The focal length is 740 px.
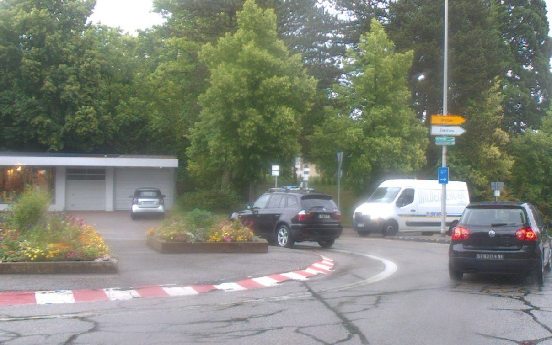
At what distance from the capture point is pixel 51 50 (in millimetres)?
58011

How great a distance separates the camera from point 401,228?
3054cm

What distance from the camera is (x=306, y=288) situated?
12.3 meters

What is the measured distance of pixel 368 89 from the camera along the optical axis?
4092cm

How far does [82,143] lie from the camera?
60187 mm

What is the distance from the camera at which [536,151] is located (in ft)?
159

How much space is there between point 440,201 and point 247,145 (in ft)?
37.1

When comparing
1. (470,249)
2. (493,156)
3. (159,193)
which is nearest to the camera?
(470,249)

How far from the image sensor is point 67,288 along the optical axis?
1137cm

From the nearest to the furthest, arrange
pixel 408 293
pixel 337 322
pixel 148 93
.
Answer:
1. pixel 337 322
2. pixel 408 293
3. pixel 148 93

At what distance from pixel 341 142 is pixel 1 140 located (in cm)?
3214

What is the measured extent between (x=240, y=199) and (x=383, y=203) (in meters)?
15.3

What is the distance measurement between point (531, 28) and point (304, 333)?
54.3 meters

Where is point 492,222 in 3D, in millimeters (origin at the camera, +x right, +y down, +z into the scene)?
(4056, 889, 13547)

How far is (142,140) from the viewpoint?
60.8 meters

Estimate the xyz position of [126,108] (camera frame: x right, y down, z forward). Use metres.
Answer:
(-11.92, -4.94, 60.74)

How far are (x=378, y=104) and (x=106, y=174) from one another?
56.2 ft

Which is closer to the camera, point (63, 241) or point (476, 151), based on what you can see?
point (63, 241)

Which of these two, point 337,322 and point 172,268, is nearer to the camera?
point 337,322

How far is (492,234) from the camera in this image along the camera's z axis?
41.4ft

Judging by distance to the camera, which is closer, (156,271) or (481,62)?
(156,271)

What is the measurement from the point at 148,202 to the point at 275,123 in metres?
7.90

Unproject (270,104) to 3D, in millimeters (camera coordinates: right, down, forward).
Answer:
(-239, -3230, 36910)
